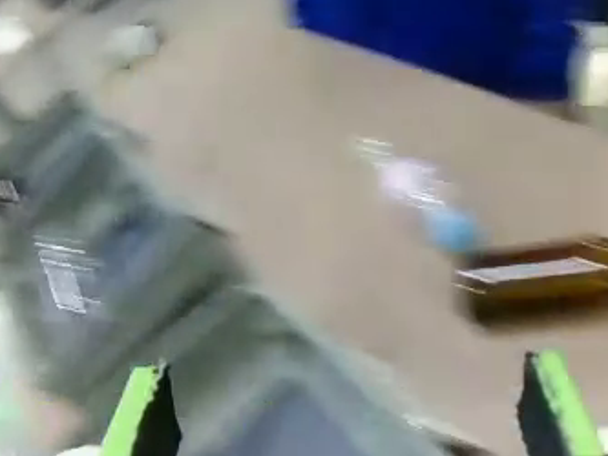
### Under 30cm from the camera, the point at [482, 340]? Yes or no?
No

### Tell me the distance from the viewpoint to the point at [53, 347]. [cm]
About 68.1cm.

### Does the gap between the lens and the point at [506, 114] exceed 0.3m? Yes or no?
Yes

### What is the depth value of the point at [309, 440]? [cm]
Roughly 48.6cm.

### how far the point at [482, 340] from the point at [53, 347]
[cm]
Around 45.7cm, point to point.

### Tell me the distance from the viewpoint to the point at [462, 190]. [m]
It's 0.602m away.

